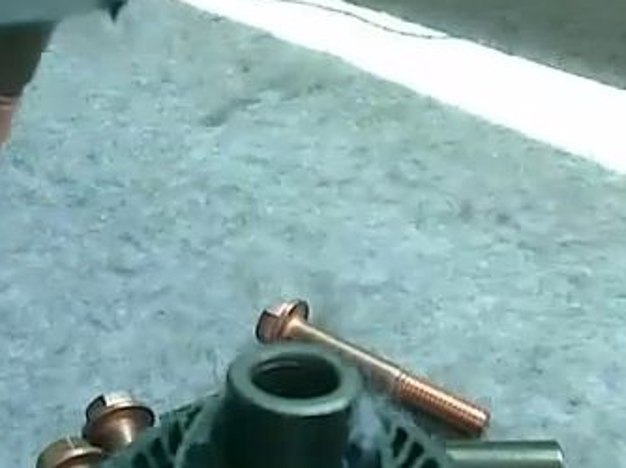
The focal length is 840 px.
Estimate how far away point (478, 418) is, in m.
0.24
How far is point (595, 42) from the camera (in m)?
0.41
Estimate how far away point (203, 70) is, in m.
0.40
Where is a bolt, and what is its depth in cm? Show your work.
Pixel: (283, 322)
Endpoints: (263, 312), (488, 415)
Apparent size = √((488 - 263)² + (415 - 312)²) = 247 px
True size ≈ 7.4 cm
Distance from the camera = focal length × true size / apparent size = 840 × 7.4 / 247 = 25.2 cm
